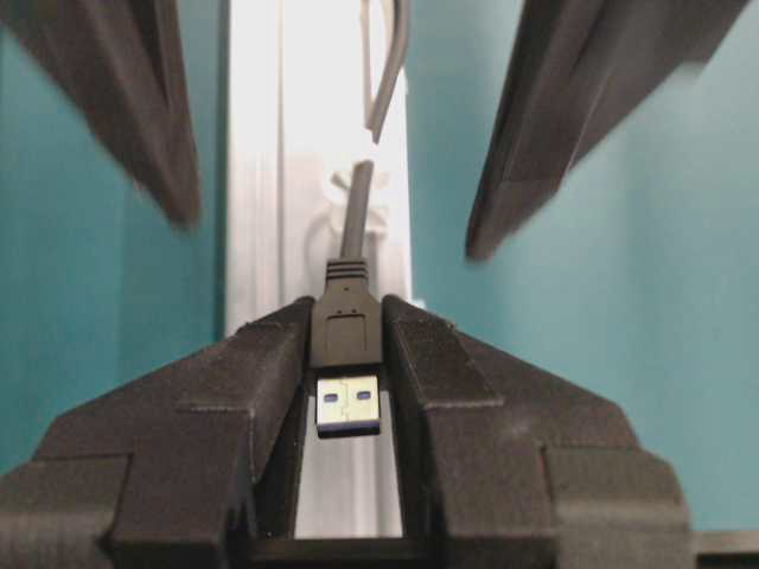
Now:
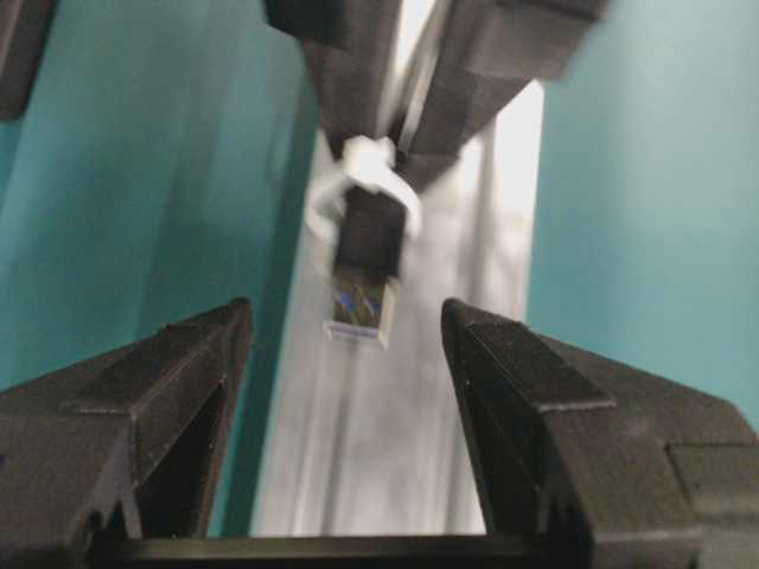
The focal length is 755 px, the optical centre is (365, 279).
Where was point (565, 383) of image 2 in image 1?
on the gripper
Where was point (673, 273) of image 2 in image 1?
out of view
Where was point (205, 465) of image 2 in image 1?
on the gripper
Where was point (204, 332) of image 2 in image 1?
on the gripper
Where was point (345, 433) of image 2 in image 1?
out of view
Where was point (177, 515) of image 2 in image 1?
on the gripper
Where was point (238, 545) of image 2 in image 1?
on the gripper
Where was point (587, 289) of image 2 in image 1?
out of view
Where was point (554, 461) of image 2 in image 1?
on the gripper
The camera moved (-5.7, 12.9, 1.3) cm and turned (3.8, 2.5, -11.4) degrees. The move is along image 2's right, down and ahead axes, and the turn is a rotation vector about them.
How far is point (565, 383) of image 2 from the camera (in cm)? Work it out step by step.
In image 1: it moves with the camera, so can't triangulate
Depth by eye ≈ 9.5 cm
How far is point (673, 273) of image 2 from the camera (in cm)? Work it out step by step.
In image 1: out of view, so can't triangulate
Depth by eye ≈ 22.5 cm
